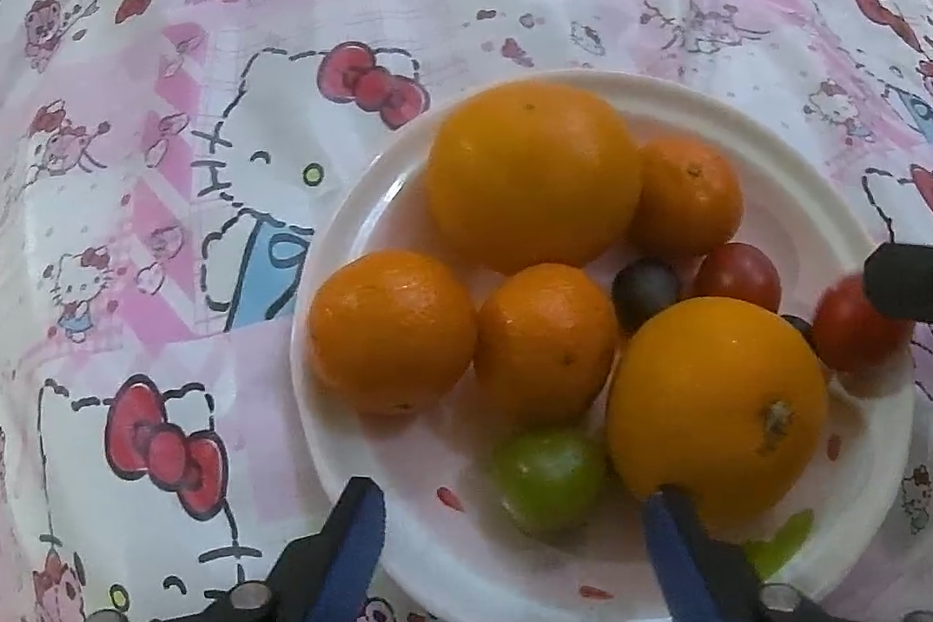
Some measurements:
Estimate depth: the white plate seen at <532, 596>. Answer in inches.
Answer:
5.0 in.
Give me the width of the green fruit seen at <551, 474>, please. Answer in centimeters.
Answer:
2.9 cm.
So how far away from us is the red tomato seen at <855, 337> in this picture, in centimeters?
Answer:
13.2 cm.
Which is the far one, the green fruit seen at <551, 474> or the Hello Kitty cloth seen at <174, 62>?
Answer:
The Hello Kitty cloth.
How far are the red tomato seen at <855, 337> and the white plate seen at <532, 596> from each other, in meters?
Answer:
0.115 m.
